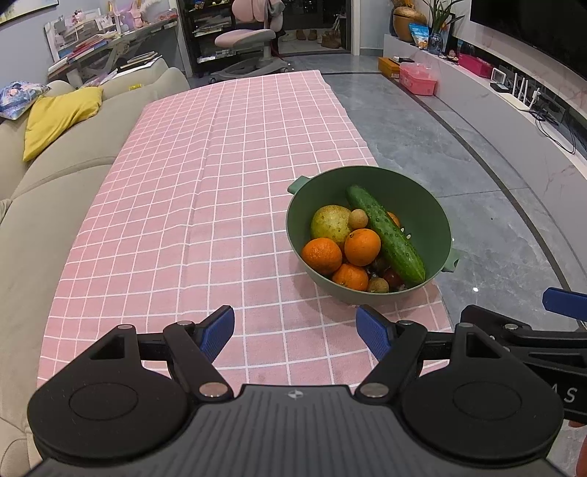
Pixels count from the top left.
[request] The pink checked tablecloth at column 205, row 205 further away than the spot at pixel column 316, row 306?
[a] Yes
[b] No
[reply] [a] Yes
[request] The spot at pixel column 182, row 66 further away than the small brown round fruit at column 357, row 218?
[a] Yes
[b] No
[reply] [a] Yes
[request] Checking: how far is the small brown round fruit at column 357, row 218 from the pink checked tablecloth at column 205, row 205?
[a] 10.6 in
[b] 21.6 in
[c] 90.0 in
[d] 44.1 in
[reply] [a] 10.6 in
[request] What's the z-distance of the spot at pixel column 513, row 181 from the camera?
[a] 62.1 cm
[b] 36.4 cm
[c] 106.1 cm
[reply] [c] 106.1 cm
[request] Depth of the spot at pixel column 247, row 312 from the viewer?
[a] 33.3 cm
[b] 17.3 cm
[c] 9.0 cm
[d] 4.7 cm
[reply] [a] 33.3 cm
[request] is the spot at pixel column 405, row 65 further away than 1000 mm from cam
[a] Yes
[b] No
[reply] [a] Yes
